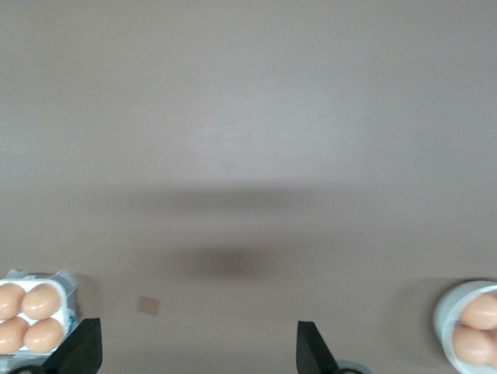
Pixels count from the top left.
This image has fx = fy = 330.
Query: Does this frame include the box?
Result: Yes.
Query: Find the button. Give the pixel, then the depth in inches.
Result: No button in view, so I can't say.
